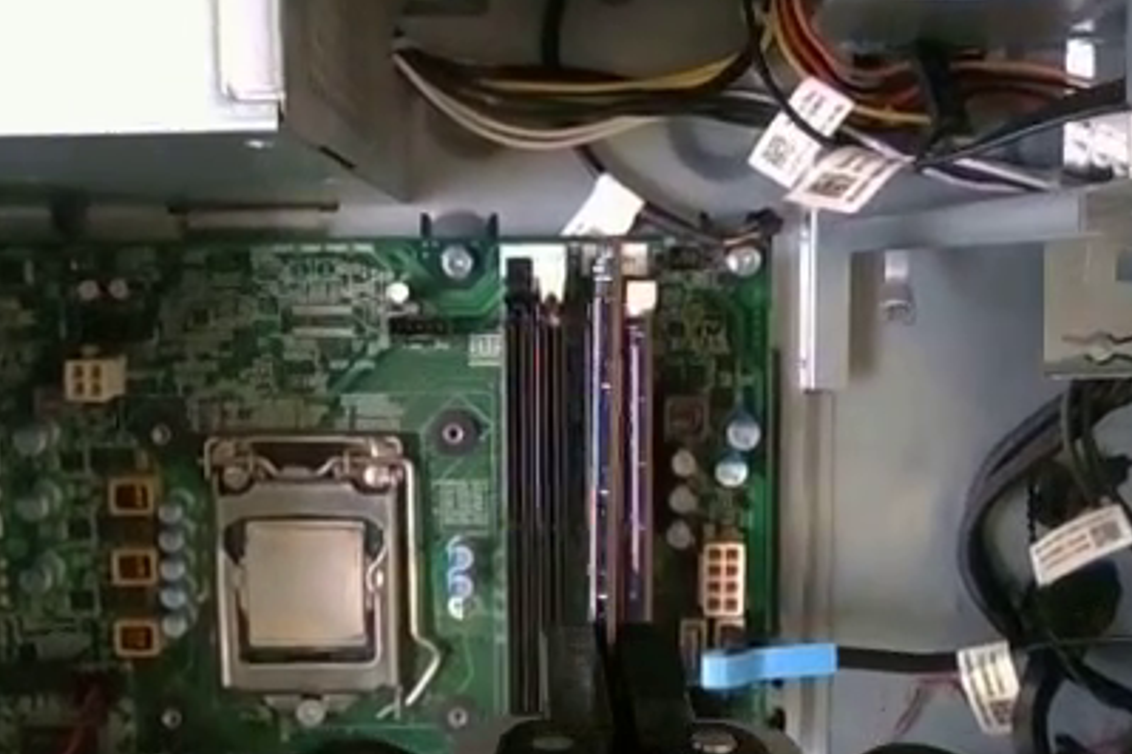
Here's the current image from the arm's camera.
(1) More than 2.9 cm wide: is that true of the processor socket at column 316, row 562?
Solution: Yes.
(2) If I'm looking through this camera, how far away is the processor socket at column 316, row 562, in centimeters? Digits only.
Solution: 28.5
